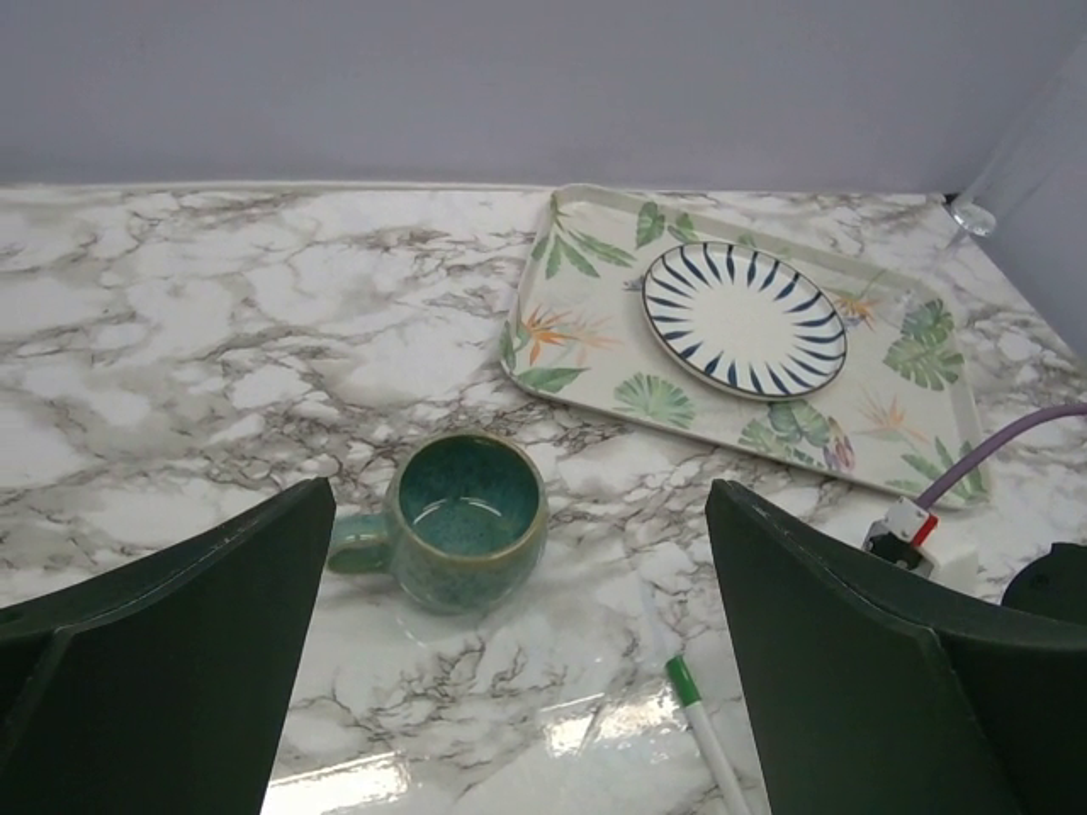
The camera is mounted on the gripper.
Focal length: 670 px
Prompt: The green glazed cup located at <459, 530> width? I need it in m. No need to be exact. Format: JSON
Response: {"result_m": 0.10}

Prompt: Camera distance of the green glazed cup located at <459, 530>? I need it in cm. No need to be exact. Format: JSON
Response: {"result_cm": 46}

